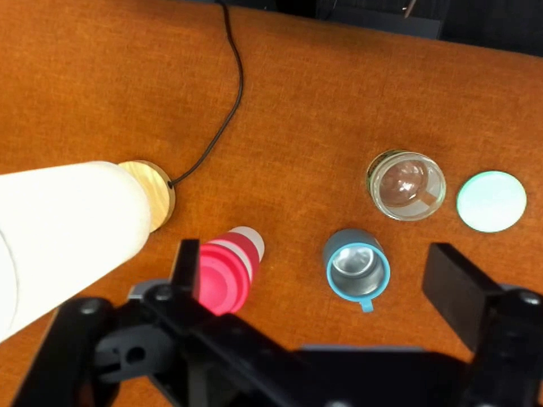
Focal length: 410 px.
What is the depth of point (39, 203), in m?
0.39
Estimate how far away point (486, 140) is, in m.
0.57
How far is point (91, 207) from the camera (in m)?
0.45
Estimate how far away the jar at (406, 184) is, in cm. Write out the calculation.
Actual size ≈ 8.8 cm
Edge pixels: (400, 221), (412, 151)
Size in the image = √((412 - 400)² + (221 - 151)²) = 71 px
Depth = focal length × actual size / size in the image = 410 × 8.8 / 71 = 50.8 cm
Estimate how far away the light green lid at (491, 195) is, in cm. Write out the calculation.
Actual size ≈ 8.7 cm
Edge pixels: (491, 170), (491, 232)
Size in the image = 232 - 170 = 62 px
Depth = focal length × actual size / size in the image = 410 × 8.7 / 62 = 57.5 cm
